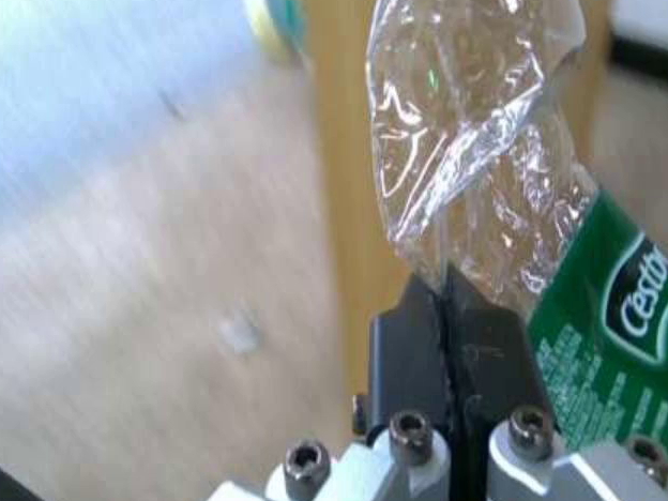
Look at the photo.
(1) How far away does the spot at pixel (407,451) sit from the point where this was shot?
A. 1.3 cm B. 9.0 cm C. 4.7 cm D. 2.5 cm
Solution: B
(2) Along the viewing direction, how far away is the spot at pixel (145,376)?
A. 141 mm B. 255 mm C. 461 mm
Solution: C
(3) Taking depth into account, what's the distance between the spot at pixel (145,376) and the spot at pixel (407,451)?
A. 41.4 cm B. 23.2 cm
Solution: A
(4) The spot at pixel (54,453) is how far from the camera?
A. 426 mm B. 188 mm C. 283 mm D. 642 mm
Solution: A
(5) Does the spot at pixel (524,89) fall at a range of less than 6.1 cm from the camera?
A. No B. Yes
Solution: A
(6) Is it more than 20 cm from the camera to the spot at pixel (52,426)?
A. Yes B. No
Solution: A
